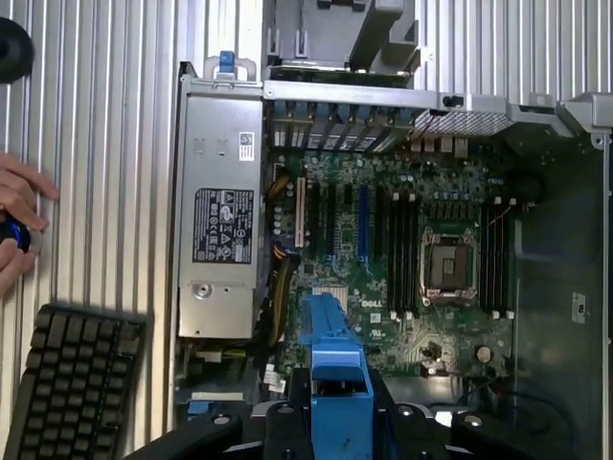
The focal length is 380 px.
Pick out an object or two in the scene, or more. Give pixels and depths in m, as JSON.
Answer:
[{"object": "blue caddy rail", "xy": [331, 359], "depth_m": 0.117}, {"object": "keyboard", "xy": [78, 388], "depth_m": 0.436}, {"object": "motherboard", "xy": [402, 259], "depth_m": 0.486}]

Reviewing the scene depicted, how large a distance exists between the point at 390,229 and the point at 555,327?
21.8cm

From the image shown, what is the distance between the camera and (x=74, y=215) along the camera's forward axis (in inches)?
18.85

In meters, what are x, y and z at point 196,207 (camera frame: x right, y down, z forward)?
(-0.094, -0.023, 0.324)

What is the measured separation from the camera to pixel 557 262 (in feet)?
1.400

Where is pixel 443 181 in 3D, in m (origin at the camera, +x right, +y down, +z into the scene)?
(0.182, -0.070, 0.495)

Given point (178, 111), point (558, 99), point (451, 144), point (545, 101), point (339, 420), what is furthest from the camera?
point (558, 99)

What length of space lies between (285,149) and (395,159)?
0.467 feet

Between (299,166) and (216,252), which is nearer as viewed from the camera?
(216,252)

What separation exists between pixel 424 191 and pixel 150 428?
46.7cm

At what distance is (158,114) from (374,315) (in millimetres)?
383

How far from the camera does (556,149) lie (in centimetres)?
40.8

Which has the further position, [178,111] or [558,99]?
[558,99]

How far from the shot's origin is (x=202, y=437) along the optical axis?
8.5cm

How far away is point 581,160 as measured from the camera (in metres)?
0.387

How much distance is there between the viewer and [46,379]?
436 millimetres

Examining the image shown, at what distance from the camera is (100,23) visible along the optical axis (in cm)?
48.7

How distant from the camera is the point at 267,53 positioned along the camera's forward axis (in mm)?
474
